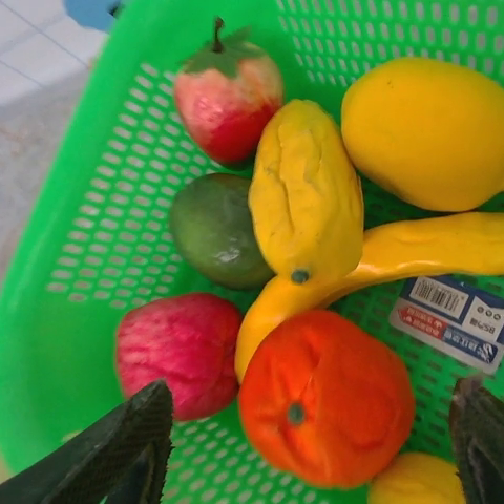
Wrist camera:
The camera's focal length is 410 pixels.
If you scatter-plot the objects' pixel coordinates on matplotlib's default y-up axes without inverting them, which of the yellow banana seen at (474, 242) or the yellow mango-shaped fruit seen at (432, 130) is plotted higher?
The yellow banana
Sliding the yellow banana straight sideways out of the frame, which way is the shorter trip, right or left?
Right
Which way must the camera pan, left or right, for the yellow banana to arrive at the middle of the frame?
Right
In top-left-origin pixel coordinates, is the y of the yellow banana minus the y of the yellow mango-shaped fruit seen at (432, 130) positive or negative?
Positive
